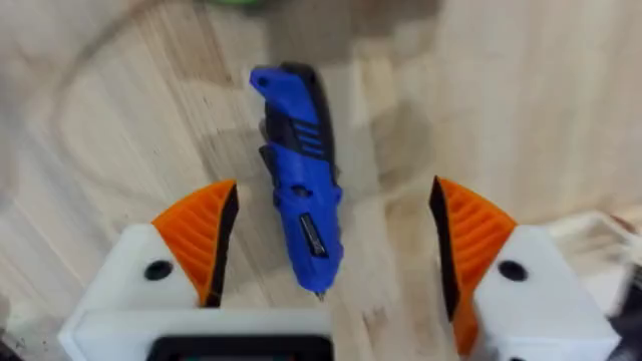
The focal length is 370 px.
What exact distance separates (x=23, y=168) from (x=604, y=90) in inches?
18.67

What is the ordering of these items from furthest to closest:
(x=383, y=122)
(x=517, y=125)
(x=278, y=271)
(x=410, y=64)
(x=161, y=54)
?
(x=278, y=271) > (x=517, y=125) > (x=383, y=122) > (x=410, y=64) > (x=161, y=54)

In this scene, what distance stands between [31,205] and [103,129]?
0.091 m

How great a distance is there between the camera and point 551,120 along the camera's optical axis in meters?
0.325

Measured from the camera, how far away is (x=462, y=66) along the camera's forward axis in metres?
0.287

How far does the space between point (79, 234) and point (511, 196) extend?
1.292 ft

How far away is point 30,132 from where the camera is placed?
0.262 metres

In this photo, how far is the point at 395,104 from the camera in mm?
295

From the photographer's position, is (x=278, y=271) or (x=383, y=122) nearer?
(x=383, y=122)

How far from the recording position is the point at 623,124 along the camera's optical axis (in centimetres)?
34.1

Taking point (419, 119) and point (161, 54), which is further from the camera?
point (419, 119)

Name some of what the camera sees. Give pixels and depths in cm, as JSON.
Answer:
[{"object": "screwdriver", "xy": [300, 201], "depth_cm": 27.8}]

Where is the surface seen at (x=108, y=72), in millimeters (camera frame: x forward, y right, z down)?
(250, -148, -69)

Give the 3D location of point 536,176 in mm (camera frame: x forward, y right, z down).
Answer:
(356, 204, 3)

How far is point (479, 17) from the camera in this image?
0.883ft

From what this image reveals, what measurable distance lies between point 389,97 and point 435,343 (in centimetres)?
33.3

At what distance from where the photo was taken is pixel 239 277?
357 millimetres

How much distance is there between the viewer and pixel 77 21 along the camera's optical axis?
0.232 meters
